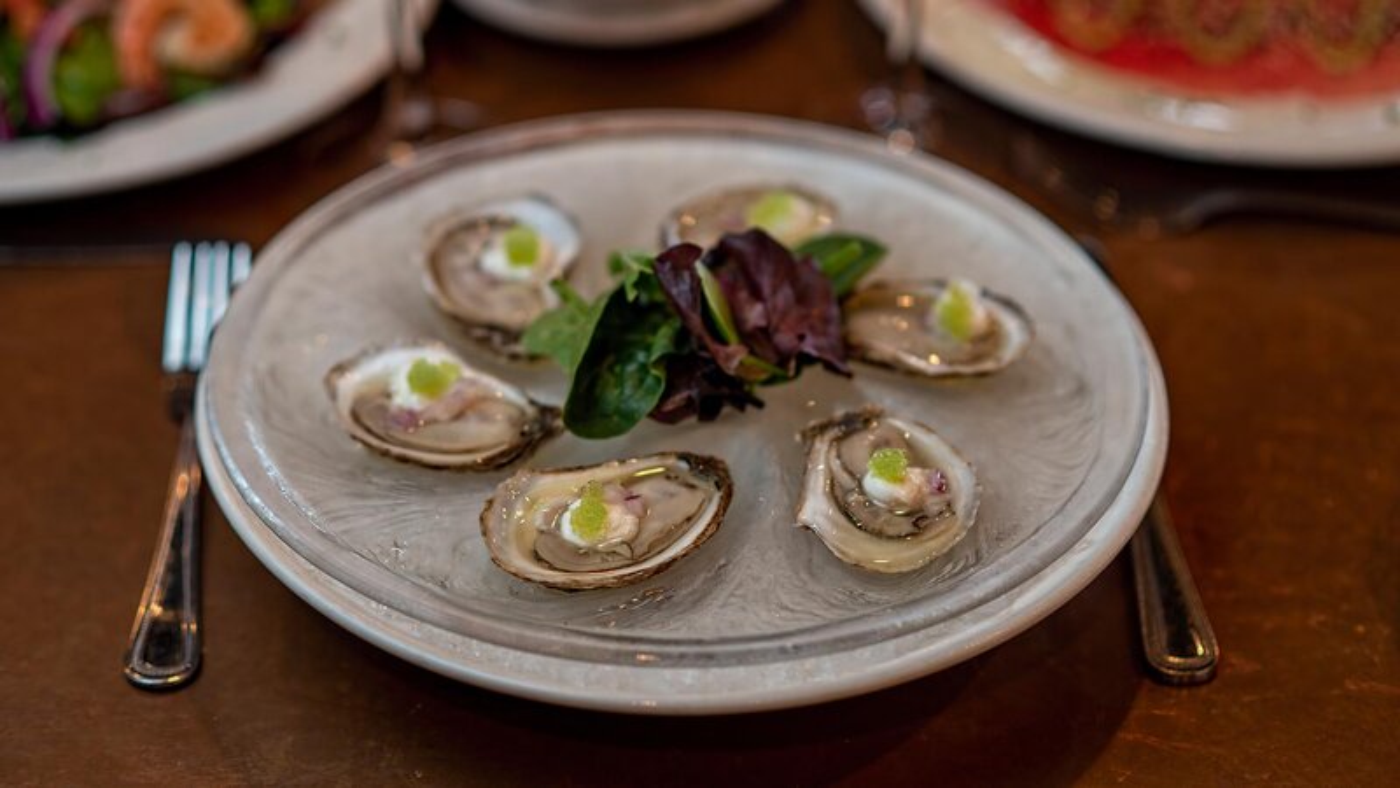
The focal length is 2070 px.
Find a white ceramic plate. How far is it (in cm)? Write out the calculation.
Position in the image: (755, 561)
Edge pixels: (209, 421), (1161, 442)
Size in the image = √((1161 - 209)² + (442 - 421)²) = 952 px
Actual size ≈ 29.1 cm
Depth = focal length · actual size / size in the image = 2070 · 29.1 / 952 = 63.3 cm
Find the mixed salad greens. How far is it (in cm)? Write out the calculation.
Position in the image: (700, 326)
Edge pixels: (529, 351), (882, 256)
Size in the image = √((882 - 529)² + (351 - 256)²) = 366 px
Actual size ≈ 11.6 cm
Depth = focal length · actual size / size in the image = 2070 · 11.6 / 366 = 65.6 cm
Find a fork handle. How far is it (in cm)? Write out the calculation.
Position in the image: (172, 583)
Edge pixels: (158, 689), (189, 419)
Size in the image = √((189 - 158)² + (689 - 419)²) = 272 px
Actual size ≈ 8.4 cm
Depth = focal length · actual size / size in the image = 2070 · 8.4 / 272 = 63.9 cm
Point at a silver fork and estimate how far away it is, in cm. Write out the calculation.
Position in the image: (179, 529)
Edge pixels: (158, 687), (203, 246)
Size in the image = √((203 - 158)² + (687 - 246)²) = 443 px
Actual size ≈ 14.3 cm
Depth = focal length · actual size / size in the image = 2070 · 14.3 / 443 = 66.8 cm
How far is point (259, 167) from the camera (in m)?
0.861
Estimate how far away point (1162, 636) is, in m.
0.635
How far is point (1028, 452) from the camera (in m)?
0.642
